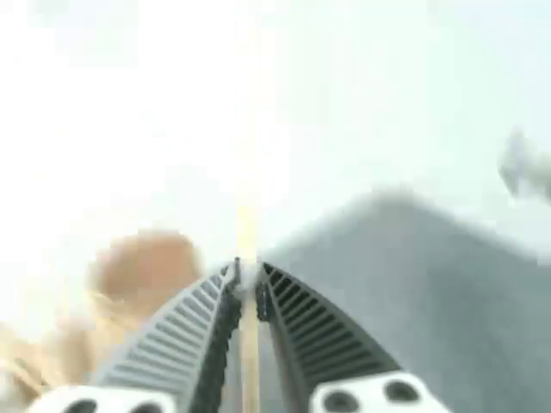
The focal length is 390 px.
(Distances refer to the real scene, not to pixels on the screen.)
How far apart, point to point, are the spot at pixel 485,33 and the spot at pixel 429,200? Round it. 0.29 meters.
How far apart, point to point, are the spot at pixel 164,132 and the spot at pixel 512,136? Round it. 0.50 meters.
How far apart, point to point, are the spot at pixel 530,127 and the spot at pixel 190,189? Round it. 0.48 meters.
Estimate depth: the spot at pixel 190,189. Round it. 0.49 meters.
